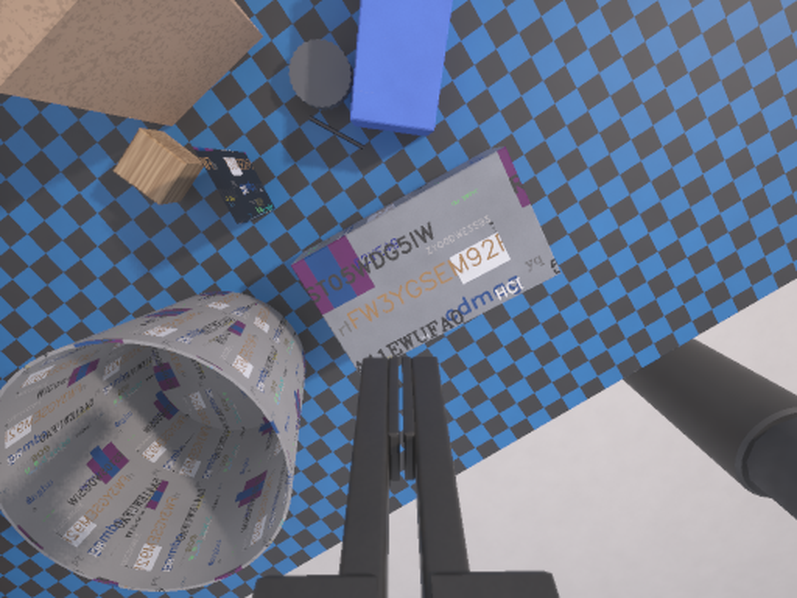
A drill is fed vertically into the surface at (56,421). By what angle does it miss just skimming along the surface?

7 deg

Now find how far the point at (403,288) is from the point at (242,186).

11.6 cm

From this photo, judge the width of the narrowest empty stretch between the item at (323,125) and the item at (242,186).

4.9 cm

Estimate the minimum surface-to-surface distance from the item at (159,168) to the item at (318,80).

7.8 cm

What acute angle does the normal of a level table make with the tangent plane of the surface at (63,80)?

0 deg

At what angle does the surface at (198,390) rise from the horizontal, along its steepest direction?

0 deg

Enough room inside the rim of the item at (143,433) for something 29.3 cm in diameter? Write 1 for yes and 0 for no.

0

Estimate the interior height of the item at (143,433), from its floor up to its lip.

12.8 cm

